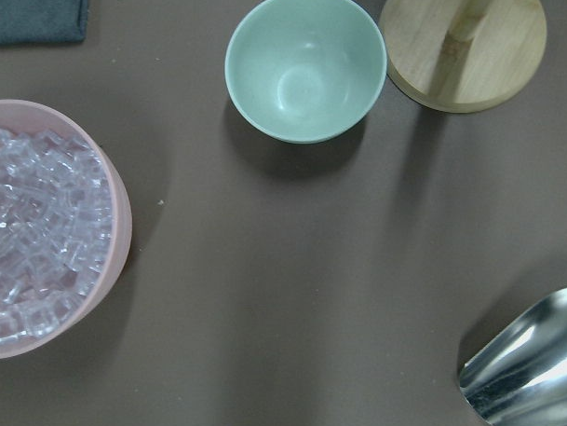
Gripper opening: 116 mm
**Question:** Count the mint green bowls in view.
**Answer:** One

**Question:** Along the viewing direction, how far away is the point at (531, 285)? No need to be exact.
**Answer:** approximately 15 in

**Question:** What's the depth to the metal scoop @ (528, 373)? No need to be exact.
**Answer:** approximately 14 in

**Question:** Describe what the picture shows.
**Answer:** A dark tabletop holds an empty mint green bowl, a pink container full of clear ice-like cubes, a shiny metal object, a round wooden item with an upright post, and a bit of dark cloth.

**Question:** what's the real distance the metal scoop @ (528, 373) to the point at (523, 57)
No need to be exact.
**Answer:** approximately 11 in

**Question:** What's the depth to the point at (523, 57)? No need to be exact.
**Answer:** approximately 15 in

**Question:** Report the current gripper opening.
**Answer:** 116 mm

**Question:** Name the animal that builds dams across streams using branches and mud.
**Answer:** The beaver

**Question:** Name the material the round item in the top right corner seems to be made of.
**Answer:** Wood

